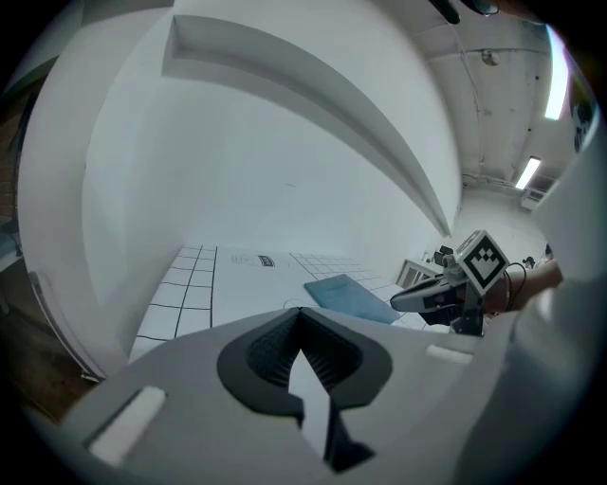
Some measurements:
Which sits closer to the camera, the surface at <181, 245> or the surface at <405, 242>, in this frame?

The surface at <181, 245>.

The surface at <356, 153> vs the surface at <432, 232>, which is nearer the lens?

The surface at <356, 153>.

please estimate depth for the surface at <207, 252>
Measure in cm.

40.4 centimetres.

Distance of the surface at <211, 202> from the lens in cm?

41.7 centimetres.

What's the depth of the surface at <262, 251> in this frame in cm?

55.0 centimetres.

